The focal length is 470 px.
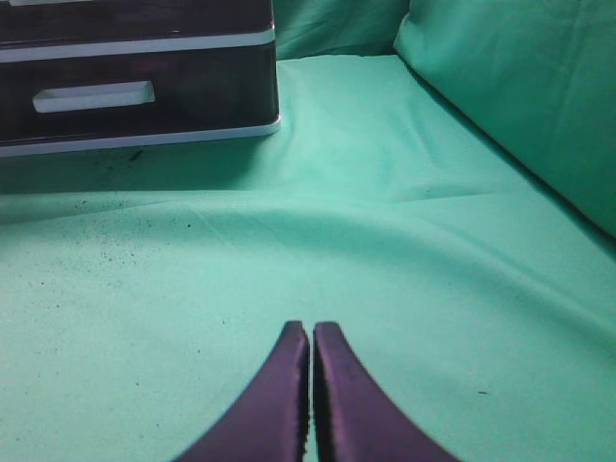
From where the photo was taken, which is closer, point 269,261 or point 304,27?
point 269,261

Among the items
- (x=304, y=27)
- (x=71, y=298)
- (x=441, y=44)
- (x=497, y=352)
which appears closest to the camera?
(x=497, y=352)

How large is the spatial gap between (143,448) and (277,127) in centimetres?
32.3

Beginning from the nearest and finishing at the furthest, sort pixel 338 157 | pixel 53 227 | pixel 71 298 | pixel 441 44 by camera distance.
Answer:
pixel 71 298
pixel 53 227
pixel 338 157
pixel 441 44

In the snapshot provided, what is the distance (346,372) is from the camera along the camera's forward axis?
0.293ft

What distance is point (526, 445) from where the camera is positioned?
8.32 inches

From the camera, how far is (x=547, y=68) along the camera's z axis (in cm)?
35.6

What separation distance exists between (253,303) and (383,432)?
0.720 feet

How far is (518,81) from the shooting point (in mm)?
388

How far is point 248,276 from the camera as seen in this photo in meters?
0.303

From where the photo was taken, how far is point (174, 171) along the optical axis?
422 mm

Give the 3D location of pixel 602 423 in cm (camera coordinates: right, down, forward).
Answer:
(13.3, 9.6, 21.7)

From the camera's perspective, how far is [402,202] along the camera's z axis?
1.200ft

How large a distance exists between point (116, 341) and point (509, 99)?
35.1cm

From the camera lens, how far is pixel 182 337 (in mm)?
268

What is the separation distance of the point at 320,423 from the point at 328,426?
1.7 centimetres

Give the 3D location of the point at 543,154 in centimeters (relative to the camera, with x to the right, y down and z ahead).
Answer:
(18.3, -4.6, 37.3)

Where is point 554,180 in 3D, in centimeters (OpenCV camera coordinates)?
(18.8, -2.5, 36.5)

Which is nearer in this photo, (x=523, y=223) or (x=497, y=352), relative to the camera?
(x=497, y=352)

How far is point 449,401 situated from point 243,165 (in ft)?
0.886

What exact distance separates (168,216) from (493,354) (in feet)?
0.791

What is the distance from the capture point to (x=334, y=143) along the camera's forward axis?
1.470ft

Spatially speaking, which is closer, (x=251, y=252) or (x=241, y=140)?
(x=251, y=252)
